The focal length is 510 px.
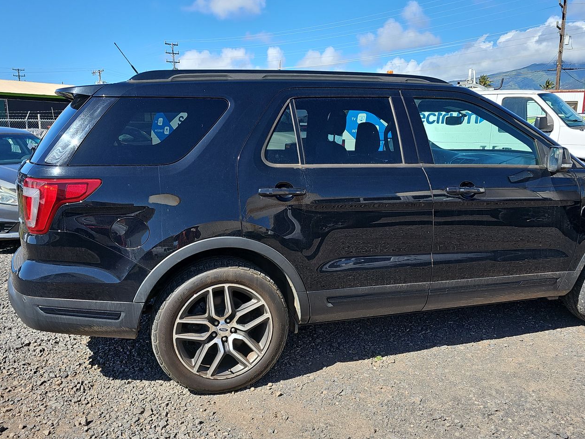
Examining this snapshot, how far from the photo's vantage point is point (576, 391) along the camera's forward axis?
10.4 ft

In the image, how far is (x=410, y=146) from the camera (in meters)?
3.44

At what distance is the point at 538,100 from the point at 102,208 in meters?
9.32

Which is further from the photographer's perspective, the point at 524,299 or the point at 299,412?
the point at 524,299

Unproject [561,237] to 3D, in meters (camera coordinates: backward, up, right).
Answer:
(-3.71, -0.13, 1.95)

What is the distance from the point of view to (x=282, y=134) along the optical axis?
125 inches

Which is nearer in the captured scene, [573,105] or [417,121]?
[417,121]

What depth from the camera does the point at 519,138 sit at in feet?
12.4

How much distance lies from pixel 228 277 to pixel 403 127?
61.3 inches

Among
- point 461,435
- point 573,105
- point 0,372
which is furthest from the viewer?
point 573,105

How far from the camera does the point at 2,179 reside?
6574 mm

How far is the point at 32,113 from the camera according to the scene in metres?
39.9

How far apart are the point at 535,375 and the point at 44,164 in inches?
132

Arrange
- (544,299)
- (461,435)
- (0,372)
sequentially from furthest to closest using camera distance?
(544,299) → (0,372) → (461,435)

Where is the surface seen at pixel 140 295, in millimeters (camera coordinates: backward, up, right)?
(-2937, -443, -888)

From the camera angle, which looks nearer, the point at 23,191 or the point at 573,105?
the point at 23,191

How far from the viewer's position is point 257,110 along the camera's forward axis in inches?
125

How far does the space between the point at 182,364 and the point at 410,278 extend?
1.58 meters

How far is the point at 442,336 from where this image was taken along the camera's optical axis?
3982 millimetres

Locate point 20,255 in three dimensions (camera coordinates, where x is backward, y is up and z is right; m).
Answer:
(-3.09, -0.22, -1.67)

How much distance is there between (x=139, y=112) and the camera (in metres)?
3.02

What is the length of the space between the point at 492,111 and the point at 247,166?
73.9 inches

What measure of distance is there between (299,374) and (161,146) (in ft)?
5.73
